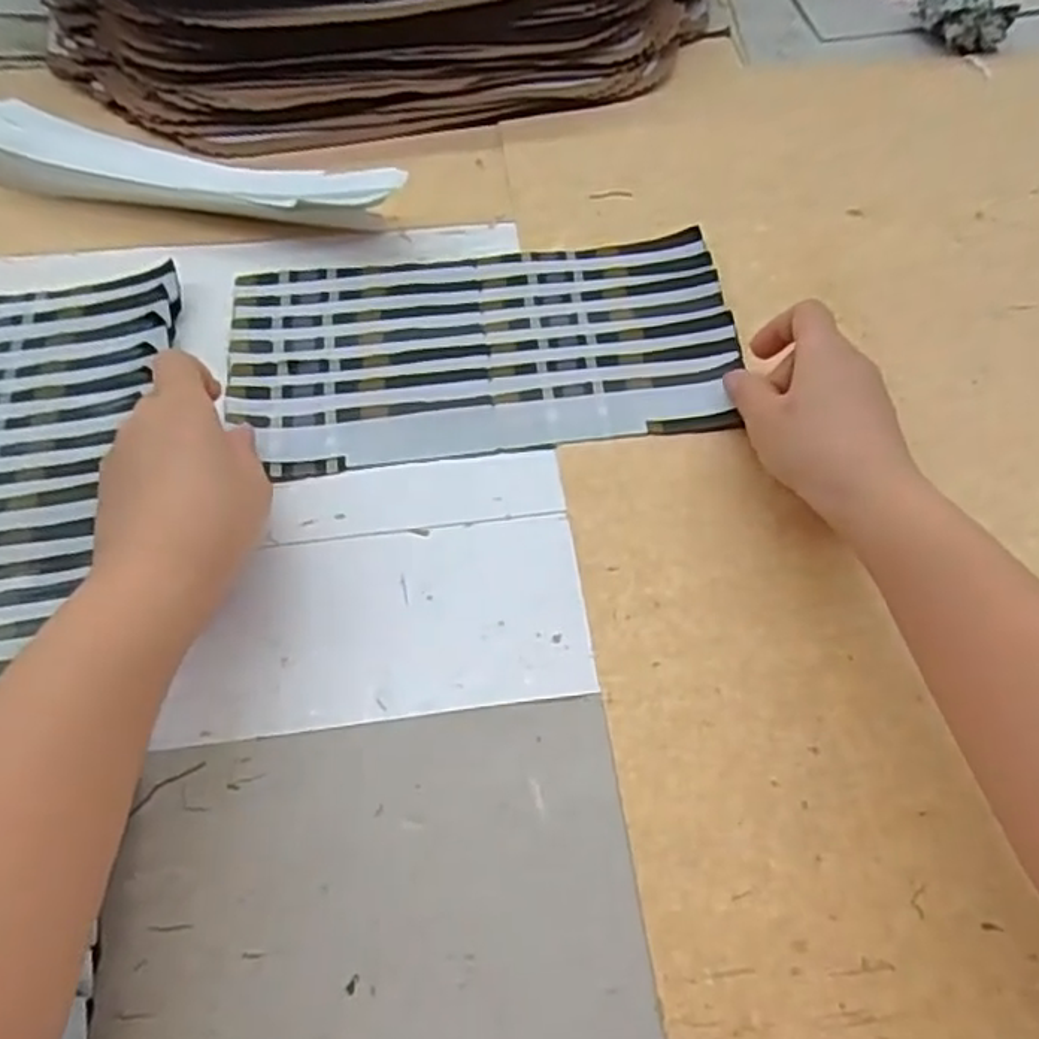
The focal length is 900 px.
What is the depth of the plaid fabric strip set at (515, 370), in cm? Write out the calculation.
Opposite edges: (225, 383), (737, 331)
Physical span ≈ 27.0 cm
Apparent span = √((737 - 225)² + (383 - 331)²) = 515 px
Depth = focal length · physical span / apparent span = 900 · 27.0 / 515 = 47.2 cm
